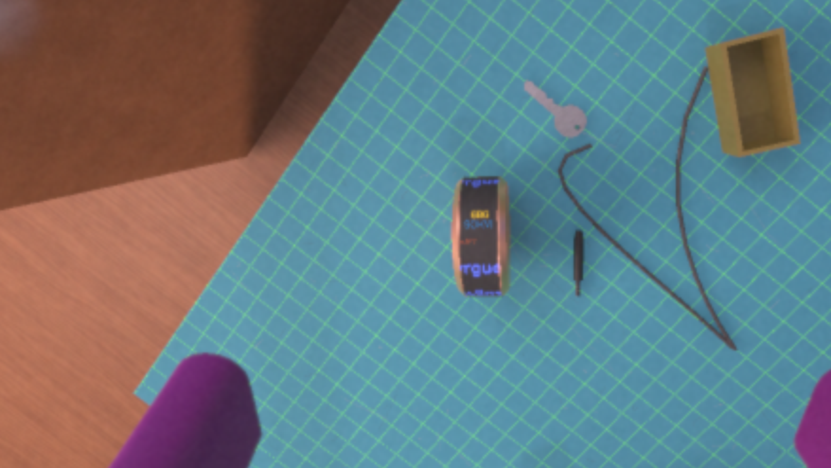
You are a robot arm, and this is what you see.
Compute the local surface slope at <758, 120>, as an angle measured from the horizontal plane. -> 0 degrees.
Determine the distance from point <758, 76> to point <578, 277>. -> 194 millimetres.
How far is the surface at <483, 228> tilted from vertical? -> 69 degrees.
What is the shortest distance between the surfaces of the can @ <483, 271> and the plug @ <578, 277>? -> 49 millimetres.
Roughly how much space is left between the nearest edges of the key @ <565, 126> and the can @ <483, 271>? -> 57 millimetres.
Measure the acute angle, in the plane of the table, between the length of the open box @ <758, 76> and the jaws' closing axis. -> 76 degrees.
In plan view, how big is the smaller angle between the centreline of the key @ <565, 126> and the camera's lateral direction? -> 39 degrees.
